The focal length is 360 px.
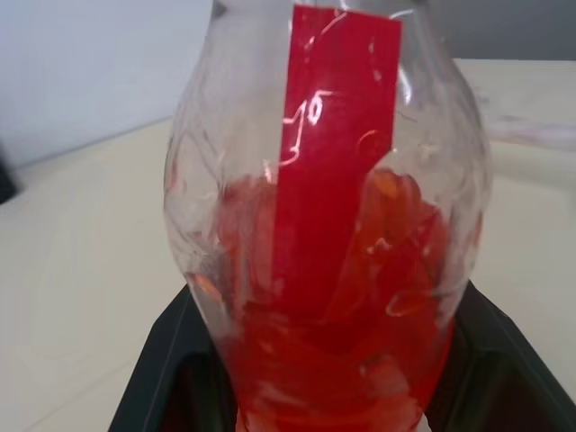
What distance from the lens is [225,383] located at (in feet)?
0.212

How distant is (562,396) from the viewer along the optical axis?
0.190 feet

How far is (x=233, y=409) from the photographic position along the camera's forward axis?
2.61 inches
